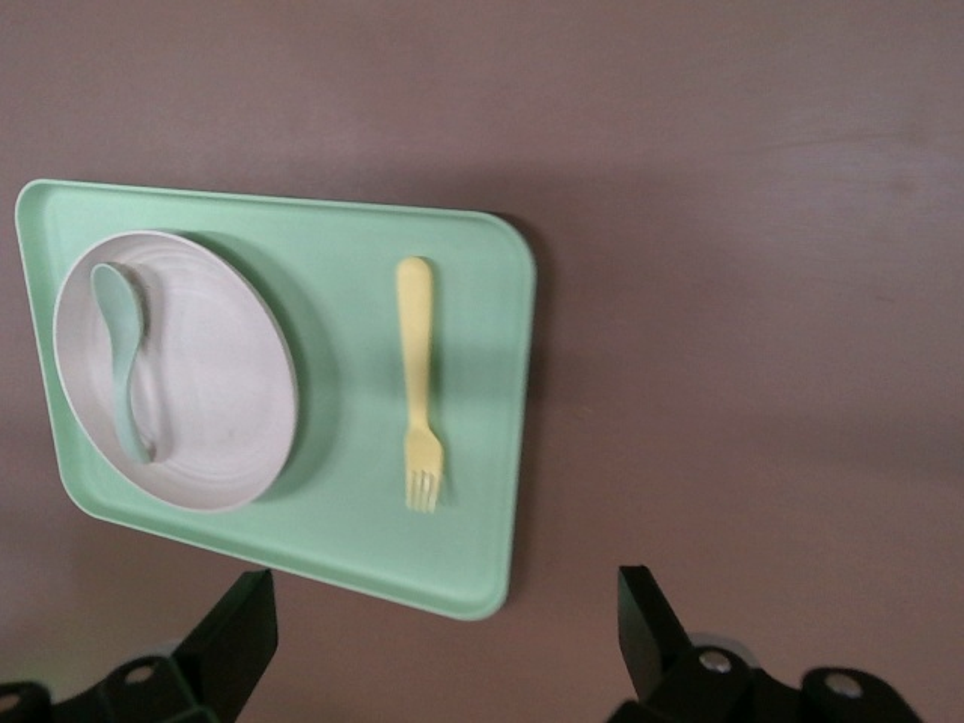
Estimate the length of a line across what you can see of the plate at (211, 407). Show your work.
True size ≈ 19.6 cm
Edge pixels: (97, 245), (255, 498)
Size in the image = √((255 − 97)² + (498 − 245)²) = 298 px
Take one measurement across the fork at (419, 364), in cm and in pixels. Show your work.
True size ≈ 16.3 cm
Edge pixels: (415, 258), (426, 510)
Size in the image = √((426 − 415)² + (510 − 258)²) = 252 px
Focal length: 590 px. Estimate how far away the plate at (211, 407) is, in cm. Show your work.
Depth = focal length × true size / size in the image = 590 × 19.6 / 298 = 38.8 cm
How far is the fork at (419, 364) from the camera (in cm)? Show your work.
Depth = focal length × true size / size in the image = 590 × 16.3 / 252 = 38.2 cm
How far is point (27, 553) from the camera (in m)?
0.53
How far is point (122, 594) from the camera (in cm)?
50.7
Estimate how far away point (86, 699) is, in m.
0.10
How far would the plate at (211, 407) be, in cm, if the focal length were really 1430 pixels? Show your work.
Depth = focal length × true size / size in the image = 1430 × 19.6 / 298 = 94.1 cm
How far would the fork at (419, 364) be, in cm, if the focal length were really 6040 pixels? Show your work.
Depth = focal length × true size / size in the image = 6040 × 16.3 / 252 = 390.7 cm
